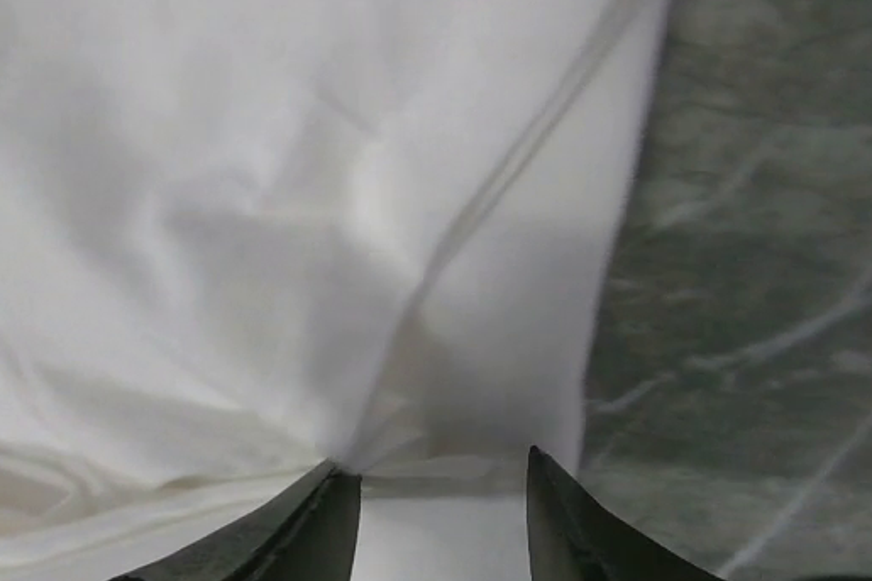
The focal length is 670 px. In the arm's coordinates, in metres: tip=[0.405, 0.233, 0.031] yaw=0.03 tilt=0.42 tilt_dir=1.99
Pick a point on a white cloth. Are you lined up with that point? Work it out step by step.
White cloth: at (241, 234)
Spot straight below the gripper: (447, 447)
Gap right in the picture: about -0.041 m
Gap up in the picture: about 0.050 m
Picture right, in the arm's axes = (cos(yaw), sin(yaw)) = (cos(0.03), sin(0.03)) = (1.000, 0.030)
Picture up, in the arm's axes = (-sin(yaw), cos(yaw)) = (-0.030, 1.000)
Move = gap right * picture right + gap up * picture up = -0.041 * (1.000, 0.030) + 0.050 * (-0.030, 1.000) = (-0.043, 0.049) m
Target = tip + move = (0.405, 0.233) + (-0.043, 0.049) = (0.362, 0.282) m
Distance to move = sqrt((-0.043)^2 + 0.049^2) = 0.065 m
Lined up (within 0.02 m)? 0.065 >= 0.02, so no
